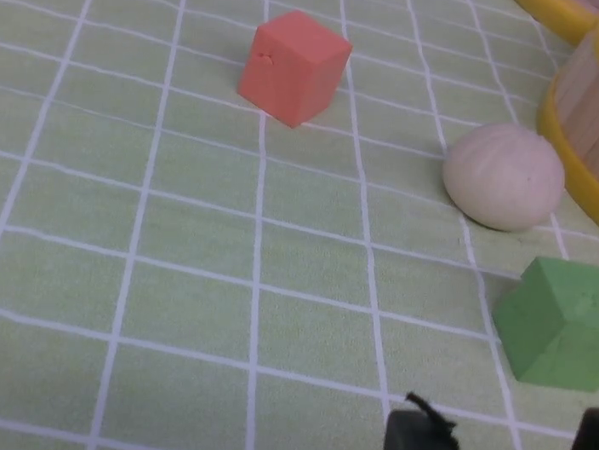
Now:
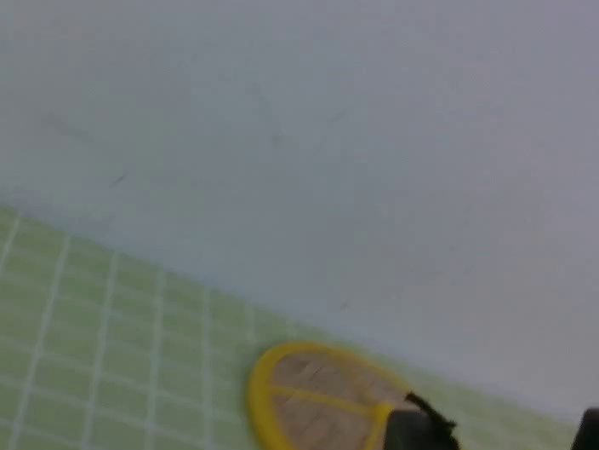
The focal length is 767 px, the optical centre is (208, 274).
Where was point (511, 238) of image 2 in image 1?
out of view
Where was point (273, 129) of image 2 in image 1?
out of view
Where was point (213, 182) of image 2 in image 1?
out of view
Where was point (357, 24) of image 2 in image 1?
out of view
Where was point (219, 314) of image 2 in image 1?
out of view
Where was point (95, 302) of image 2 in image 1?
out of view
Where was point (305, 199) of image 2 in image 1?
out of view
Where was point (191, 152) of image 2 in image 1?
out of view
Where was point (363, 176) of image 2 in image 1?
out of view
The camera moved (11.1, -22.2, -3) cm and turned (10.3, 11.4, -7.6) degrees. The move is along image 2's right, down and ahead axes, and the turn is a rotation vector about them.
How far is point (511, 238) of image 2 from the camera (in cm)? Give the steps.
In image 1: out of view, so can't triangulate
Estimated depth ≈ 75.6 cm
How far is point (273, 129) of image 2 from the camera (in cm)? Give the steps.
In image 1: out of view, so can't triangulate
Estimated depth ≈ 68.8 cm
